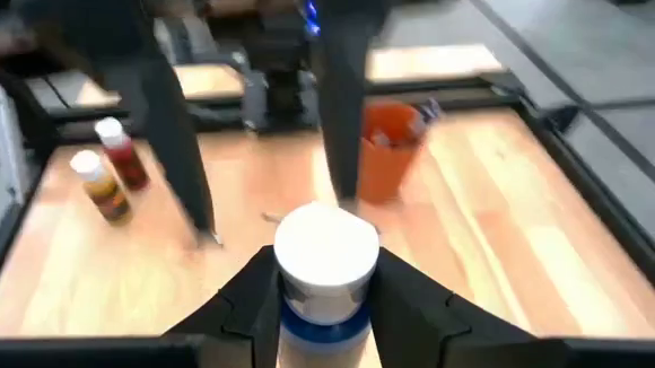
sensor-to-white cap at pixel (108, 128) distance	42.2 cm
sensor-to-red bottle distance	43.2 cm
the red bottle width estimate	3.2 cm
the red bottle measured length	10.1 cm
